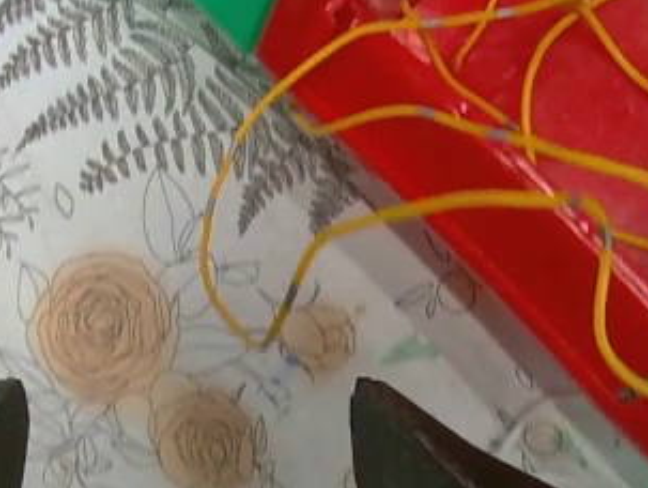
Give me the range from the camera to the spot at (544, 176). Measure in centimetres. Answer: 16.3 cm
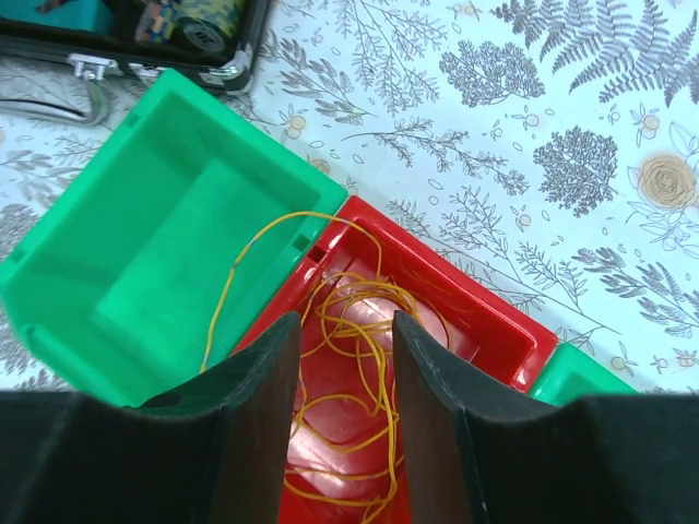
Give me the range from the camera to the spot at (513, 258). Measure in centimetres. Answer: 28.2 cm
